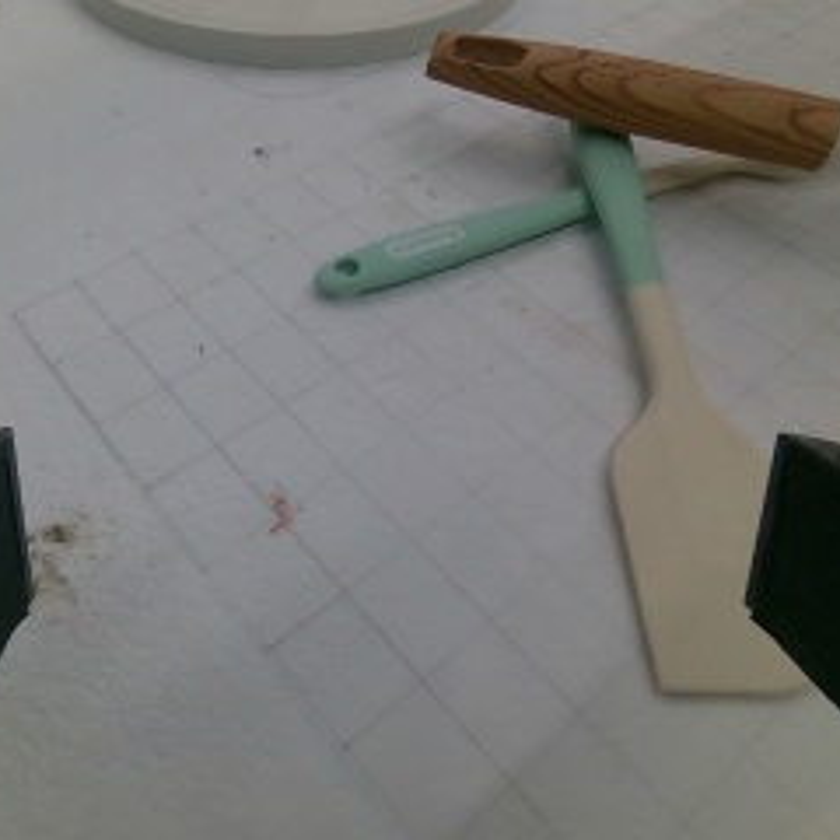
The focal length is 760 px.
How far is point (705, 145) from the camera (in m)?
0.223
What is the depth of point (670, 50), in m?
0.296
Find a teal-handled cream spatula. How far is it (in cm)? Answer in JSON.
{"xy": [691, 470], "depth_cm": 17.5}
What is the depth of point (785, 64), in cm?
29.2
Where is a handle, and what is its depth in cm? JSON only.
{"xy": [684, 106], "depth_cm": 21.8}
